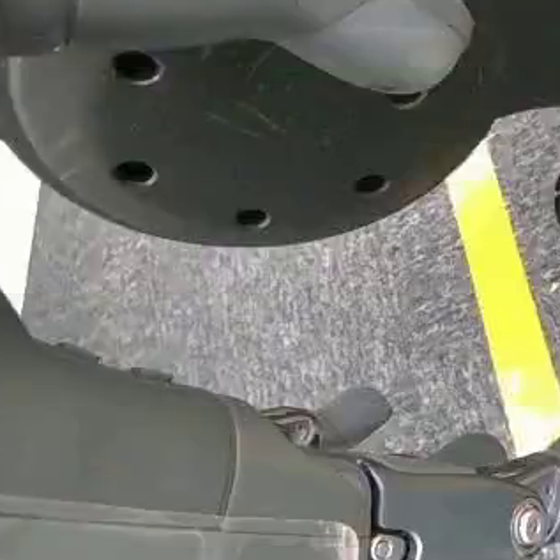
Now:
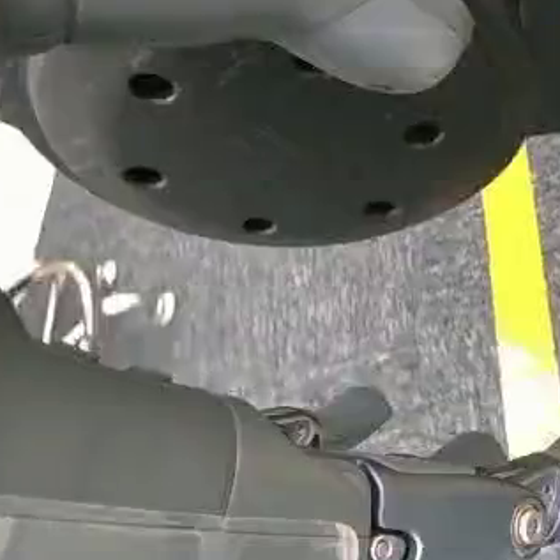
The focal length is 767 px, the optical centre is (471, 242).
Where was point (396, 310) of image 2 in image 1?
[389, 354]
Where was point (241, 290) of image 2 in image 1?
[230, 360]
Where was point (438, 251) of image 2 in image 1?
[424, 289]
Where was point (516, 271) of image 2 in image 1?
[504, 296]
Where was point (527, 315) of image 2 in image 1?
[521, 338]
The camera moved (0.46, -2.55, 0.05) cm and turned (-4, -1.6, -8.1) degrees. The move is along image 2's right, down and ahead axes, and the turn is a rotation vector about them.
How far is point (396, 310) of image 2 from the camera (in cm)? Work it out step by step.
Same point in image 1: (389, 354)
Lens distortion: small
Without the rotation = (389, 354) rotated by (4, 1.6, 8.1) degrees = (400, 289)
Parallax in y = 289 - 310 = -21 px
Pixels from centre = 289 - 242 = 47 px
Depth = (focal length * move down - pixels from centre * move ahead) / parallax = (767 * (-2.55) - 47 * 0.05) / (-21) = (-1955.85 - 2.35) / (-21) = -1958.2 / (-21) = 93.2 cm
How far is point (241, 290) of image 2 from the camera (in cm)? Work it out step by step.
Same point in image 1: (230, 360)
Lens distortion: small
Without the rotation = (230, 360) rotated by (4, 1.6, 8.1) degrees = (245, 272)
Parallax in y = 272 - 290 = -18 px
Pixels from centre = 272 - 242 = 30 px
Depth = (focal length * move down - pixels from centre * move ahead) / parallax = (767 * (-2.55) - 30 * 0.05) / (-18) = (-1955.85 - 1.5) / (-18) = -1957.35 / (-18) = 108.7 cm
